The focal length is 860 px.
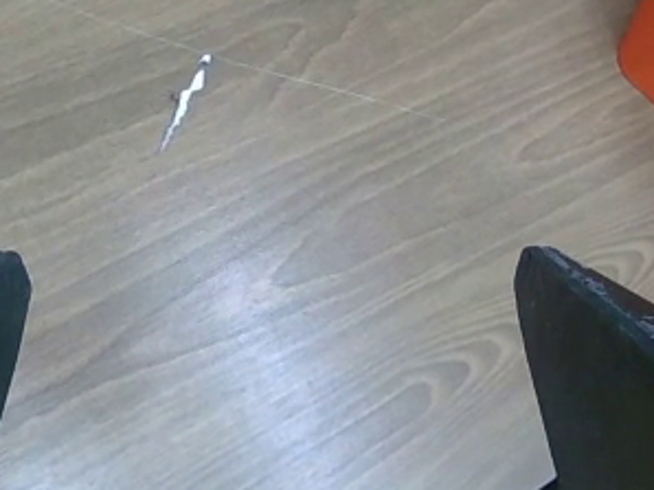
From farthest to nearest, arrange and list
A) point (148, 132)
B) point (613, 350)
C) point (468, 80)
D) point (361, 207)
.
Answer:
point (468, 80), point (361, 207), point (148, 132), point (613, 350)

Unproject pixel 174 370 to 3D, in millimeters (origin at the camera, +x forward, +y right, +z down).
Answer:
(344, -61, 49)

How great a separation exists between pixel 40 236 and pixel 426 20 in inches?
8.48

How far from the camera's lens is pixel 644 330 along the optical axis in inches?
4.14

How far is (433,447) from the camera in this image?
395 millimetres

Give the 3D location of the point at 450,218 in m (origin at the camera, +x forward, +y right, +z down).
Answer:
(0.413, 0.059, -0.013)

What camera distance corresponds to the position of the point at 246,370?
35.8cm

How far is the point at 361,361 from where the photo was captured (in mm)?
383

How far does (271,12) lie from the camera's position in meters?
0.382

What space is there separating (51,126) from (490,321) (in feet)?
0.724

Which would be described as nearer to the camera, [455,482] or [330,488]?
[330,488]

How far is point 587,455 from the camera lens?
0.122 m

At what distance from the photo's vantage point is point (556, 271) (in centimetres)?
13.3

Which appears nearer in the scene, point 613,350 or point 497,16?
point 613,350

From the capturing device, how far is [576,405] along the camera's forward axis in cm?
12.5

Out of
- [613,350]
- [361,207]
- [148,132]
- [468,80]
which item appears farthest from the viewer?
[468,80]

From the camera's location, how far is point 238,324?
358 mm

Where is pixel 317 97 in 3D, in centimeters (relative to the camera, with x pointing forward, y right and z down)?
(38.8, -0.5, -6.7)

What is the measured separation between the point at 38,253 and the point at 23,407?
0.057 meters

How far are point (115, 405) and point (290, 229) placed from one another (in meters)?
0.104

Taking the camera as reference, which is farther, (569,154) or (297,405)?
(569,154)

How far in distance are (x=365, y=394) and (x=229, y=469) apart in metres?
0.069

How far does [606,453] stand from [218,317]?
25.4 cm
